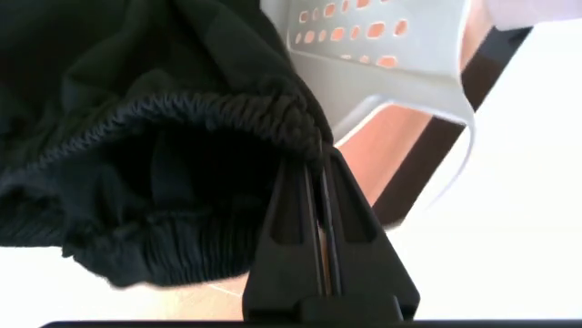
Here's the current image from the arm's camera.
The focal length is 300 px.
What is the true 3D distance from the point at (378, 181) to the point at (511, 240)? (in meters) No need to be exact. Leave out the unit.
0.26

Guess how far the point at (543, 138) is from the lens. (in meters) No need to be exact. Leave out the unit.
0.45

How far is the point at (511, 240) from where the picture was taken? (in meters) No need to be exact. Leave out the unit.
0.42

Estimate depth: the point at (526, 119). (in meters) No need to be exact. Leave out the unit.
0.49

